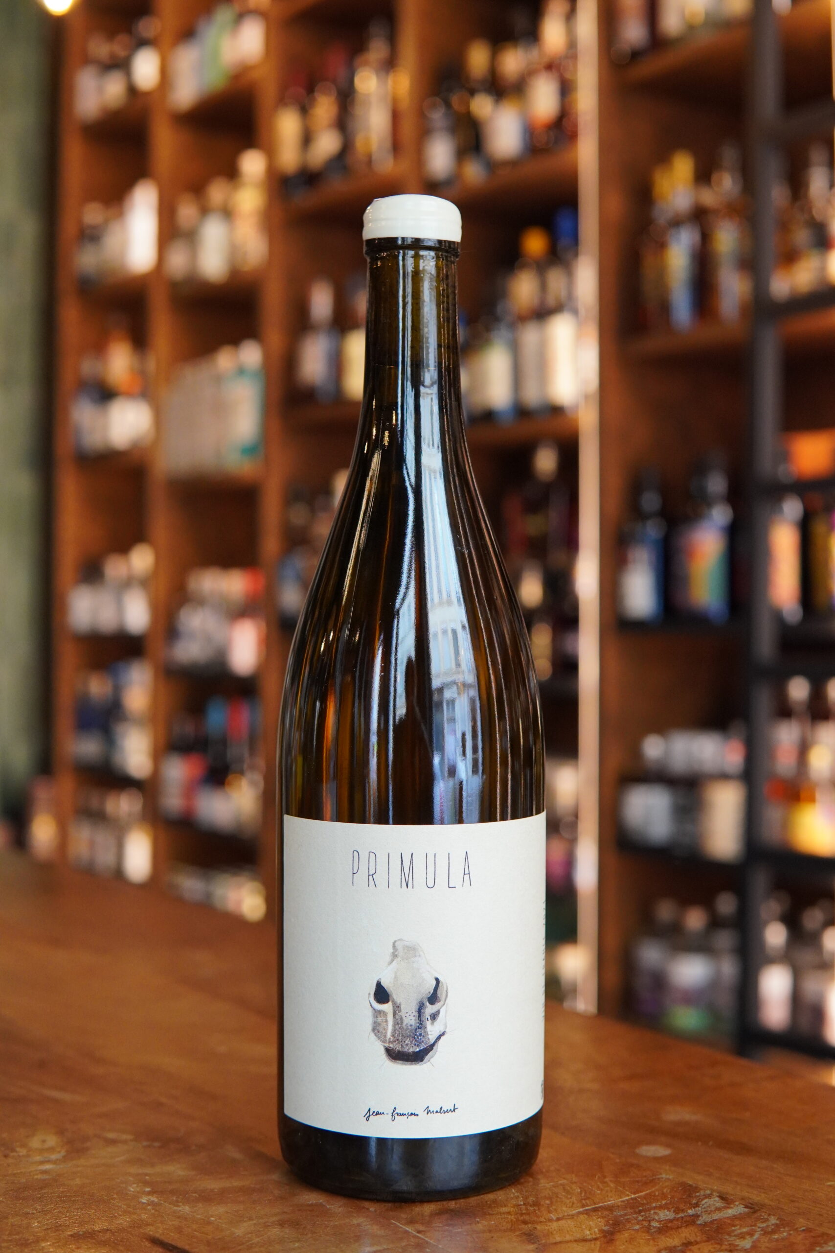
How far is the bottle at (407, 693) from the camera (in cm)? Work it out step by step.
Opposite edges: (413, 193), (407, 1199)
Actual span ≈ 31.3 cm
Apparent span = √((413 − 407)² + (1199 − 193)²) = 1006 px
Focal length ≈ 1560 px
Depth = focal length × actual span / apparent span = 1560 × 31.3 / 1006 = 48.5 cm
